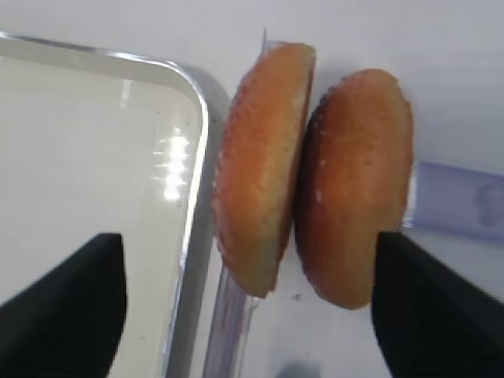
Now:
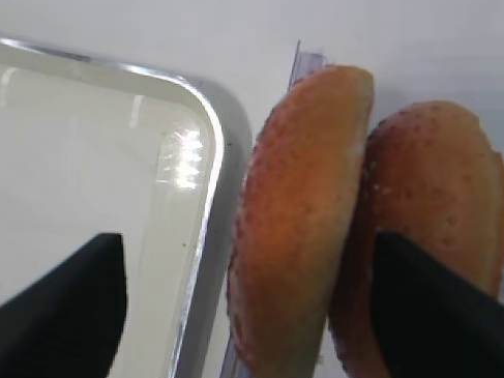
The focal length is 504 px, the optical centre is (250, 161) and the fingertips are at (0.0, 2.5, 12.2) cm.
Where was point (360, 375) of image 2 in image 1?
[320, 280]
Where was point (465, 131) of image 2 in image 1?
[383, 86]
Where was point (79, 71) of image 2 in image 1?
[77, 60]
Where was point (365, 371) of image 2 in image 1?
[323, 275]
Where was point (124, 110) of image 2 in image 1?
[117, 93]
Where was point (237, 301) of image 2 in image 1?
[220, 218]
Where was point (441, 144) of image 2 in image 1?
[366, 96]
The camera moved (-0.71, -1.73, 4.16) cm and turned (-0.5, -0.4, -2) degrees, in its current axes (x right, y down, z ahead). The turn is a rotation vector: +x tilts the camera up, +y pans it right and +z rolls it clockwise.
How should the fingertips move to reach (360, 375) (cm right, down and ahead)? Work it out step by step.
In image 1: (320, 280)
Lens distortion: small
Corrected for the turn = (320, 280) rotated by (0.5, 0.4, 2) degrees = (319, 278)
Shift in y = 278 − 375 = -97 px
Pixels from centre = 278 − 161 = 117 px
Depth = (focal length × move down − pixels from centre × move ahead) ÷ shift = (504 × (-1.73) − 117 × 4.16) ÷ (-97) = (-871.92 − 486.72) ÷ (-97) = -1358.64 ÷ (-97) = 14.0 cm
Right of the camera = (x − centre x) × depth ÷ focal length = (360 − 250) × 14.0 ÷ 504 = 3.1 cm
Down from the camera = (y − centre y) × depth ÷ focal length = (375 − 161) × 14.0 ÷ 504 = 5.9 cm
Offset = (right, down, depth) − fingertips = (3.1, 5.9, 14.0) − (0.0, 2.5, 12.2) = (3.1, 3.4, 1.8) cm
Is that point where the fingertips would close? no
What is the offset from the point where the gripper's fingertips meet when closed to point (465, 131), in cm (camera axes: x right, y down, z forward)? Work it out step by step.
In image 1: (383, 86)
Lens distortion: small
Corrected for the turn = (383, 86) rotated by (0.5, 0.4, 2) degrees = (390, 86)
Shift in x = 390 − 465 = -75 px
Pixels from centre = 390 − 250 = 140 px
Depth = (focal length × move right − pixels from centre × move ahead) ÷ shift = (504 × (-0.71) − 140 × 4.16) ÷ (-75) = (-357.84 − 582.4) ÷ (-75) = -940.24 ÷ (-75) = 12.5 cm
Right of the camera = (x − centre x) × depth ÷ focal length = (465 − 250) × 12.5 ÷ 504 = 5.3 cm
Down from the camera = (y − centre y) × depth ÷ focal length = (131 − 161) × 12.5 ÷ 504 = -0.7 cm
Offset = (right, down, depth) − fingertips = (5.3, -0.7, 12.5) − (0.0, 2.5, 12.2) = (5.3, -3.2, 0.3) cm
Is that point where the fingertips would close? no
